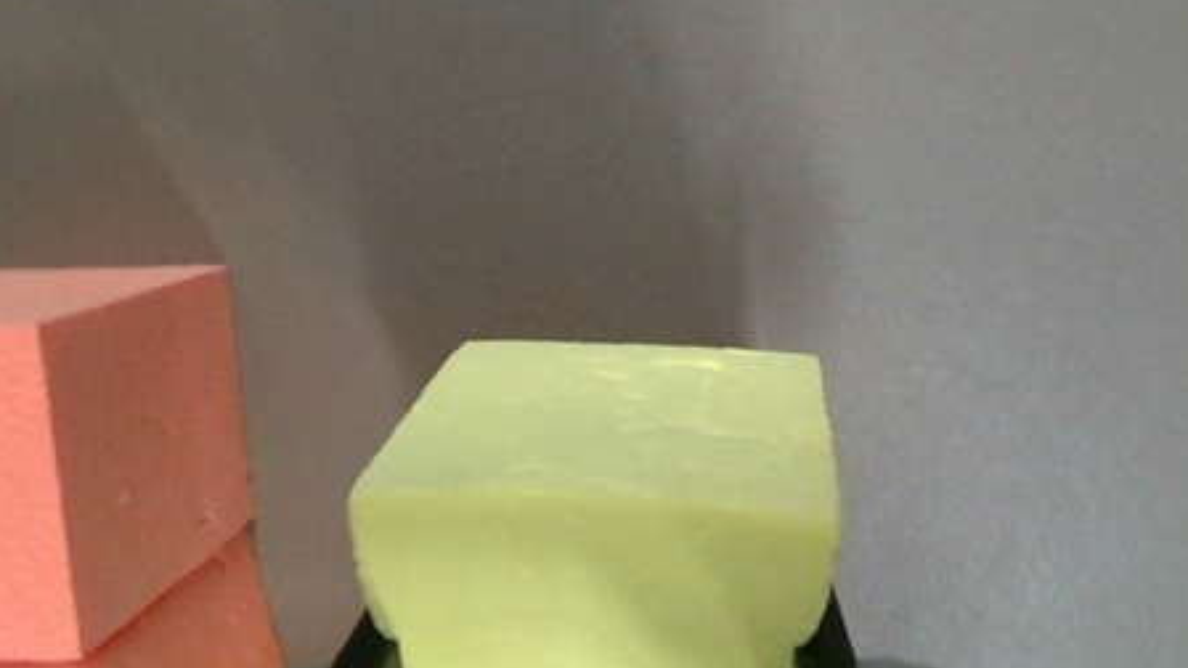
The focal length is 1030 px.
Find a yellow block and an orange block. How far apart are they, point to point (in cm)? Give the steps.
Yellow block: pixel (597, 526), depth ≈ 12.2 cm
Orange block: pixel (38, 433), depth ≈ 16.7 cm
Offset across the image ≈ 9.5 cm
Depth offset = 16.7 - 12.2 = 4.5 cm
Straight-line distance = sqrt(offset across the image^2 + depth offset^2) = sqrt(9.5^2 + 4.5^2) = 10.5 cm
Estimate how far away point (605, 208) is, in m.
0.219
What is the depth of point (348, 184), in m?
0.222
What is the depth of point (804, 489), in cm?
12.7
